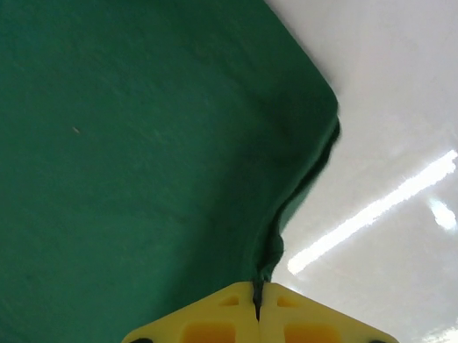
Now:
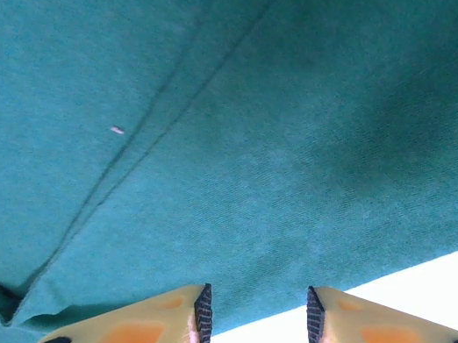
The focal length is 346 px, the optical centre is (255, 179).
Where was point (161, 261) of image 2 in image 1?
hidden
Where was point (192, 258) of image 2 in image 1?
hidden
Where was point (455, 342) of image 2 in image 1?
on the gripper
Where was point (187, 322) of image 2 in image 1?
on the gripper
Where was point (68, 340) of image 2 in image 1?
on the gripper
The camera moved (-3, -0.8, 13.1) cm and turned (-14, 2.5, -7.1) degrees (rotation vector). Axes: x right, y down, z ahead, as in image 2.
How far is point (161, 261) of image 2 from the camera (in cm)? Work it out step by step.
Match in image 1: hidden, so can't triangulate
Depth by eye ~ 16.7 cm
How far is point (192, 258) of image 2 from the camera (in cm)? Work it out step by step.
Match in image 1: hidden, so can't triangulate
Depth by eye ~ 15.8 cm
